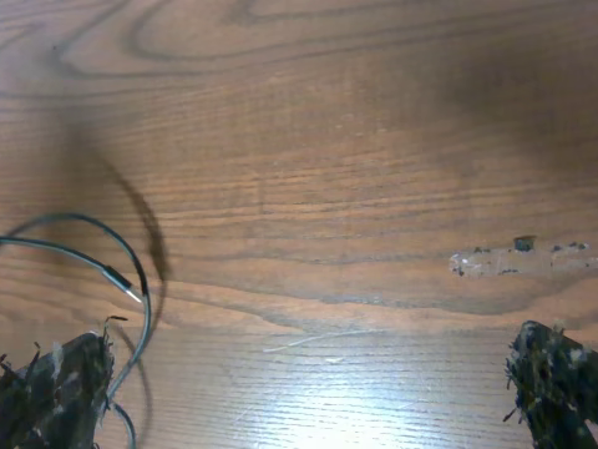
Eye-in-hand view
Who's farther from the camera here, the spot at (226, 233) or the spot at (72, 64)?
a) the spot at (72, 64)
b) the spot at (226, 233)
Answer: a
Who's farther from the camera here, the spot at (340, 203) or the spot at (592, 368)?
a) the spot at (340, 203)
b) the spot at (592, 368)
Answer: a
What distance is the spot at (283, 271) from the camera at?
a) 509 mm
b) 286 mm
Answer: b
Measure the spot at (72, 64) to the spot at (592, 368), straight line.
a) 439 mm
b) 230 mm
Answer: a
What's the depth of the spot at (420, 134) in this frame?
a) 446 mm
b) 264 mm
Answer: b
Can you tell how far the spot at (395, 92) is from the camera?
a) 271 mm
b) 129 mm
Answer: a
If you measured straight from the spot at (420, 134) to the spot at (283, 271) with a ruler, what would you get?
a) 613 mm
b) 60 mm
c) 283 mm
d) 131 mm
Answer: d
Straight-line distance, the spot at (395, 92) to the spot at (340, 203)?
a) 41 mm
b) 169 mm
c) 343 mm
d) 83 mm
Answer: d
